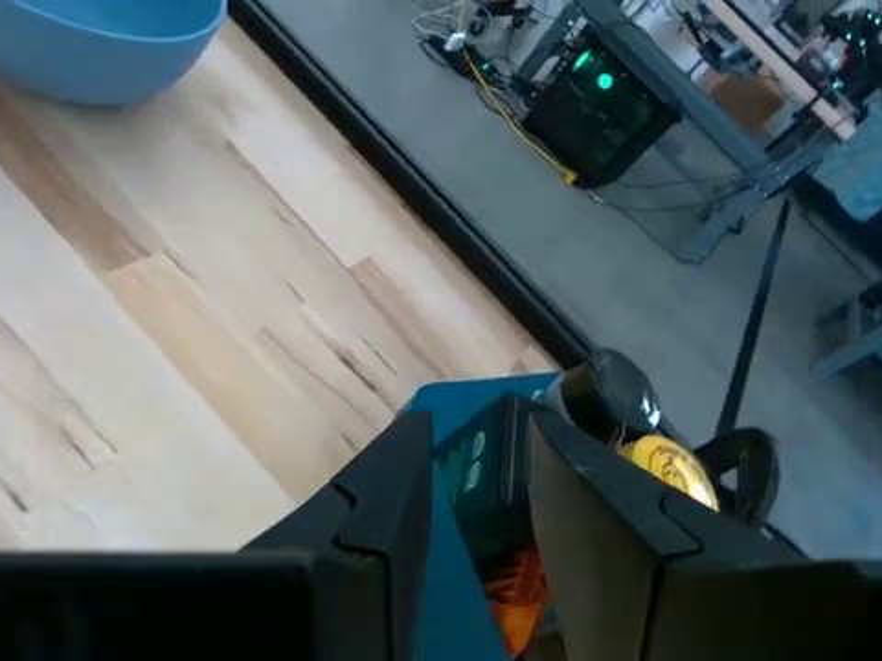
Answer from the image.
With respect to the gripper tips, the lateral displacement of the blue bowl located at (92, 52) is 0.17 metres left.
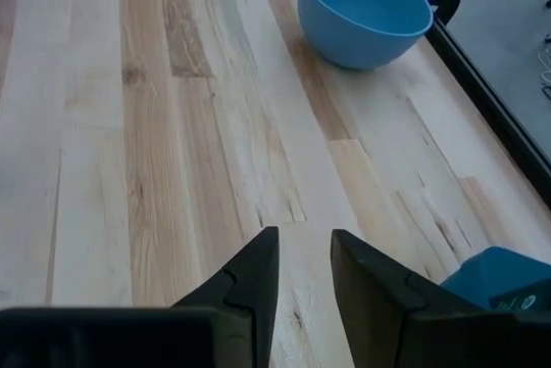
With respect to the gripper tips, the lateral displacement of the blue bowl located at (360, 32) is 0.07 metres right.
